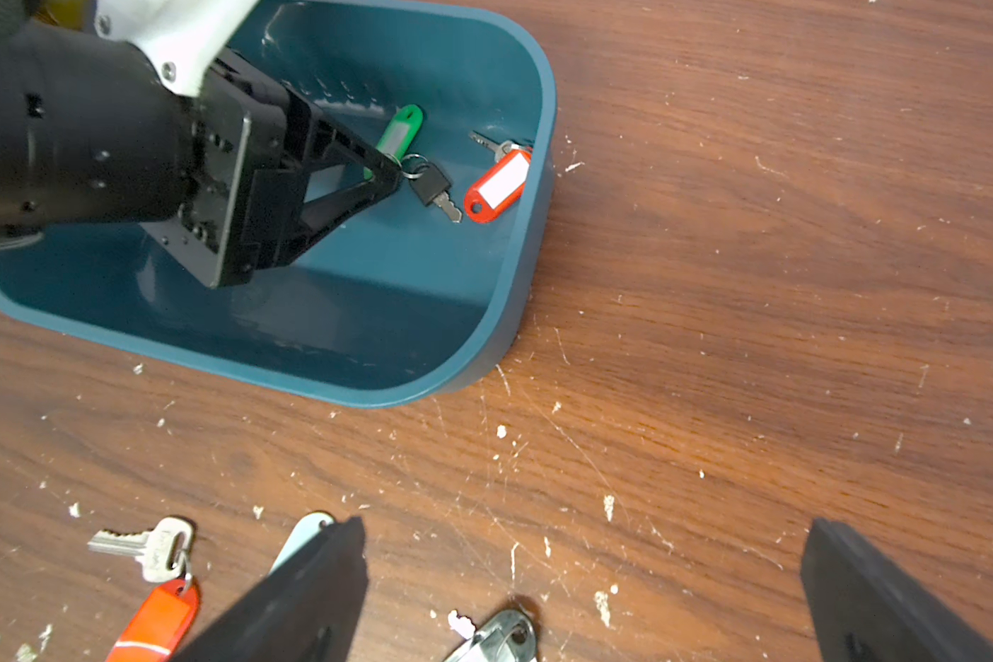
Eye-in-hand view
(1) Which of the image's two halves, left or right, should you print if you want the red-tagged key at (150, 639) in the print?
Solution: left
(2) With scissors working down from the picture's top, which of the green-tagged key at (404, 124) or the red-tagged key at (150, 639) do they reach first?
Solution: the green-tagged key
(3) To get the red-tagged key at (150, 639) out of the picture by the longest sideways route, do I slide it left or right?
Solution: right
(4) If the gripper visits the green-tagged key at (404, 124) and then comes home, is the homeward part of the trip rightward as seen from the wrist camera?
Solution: yes
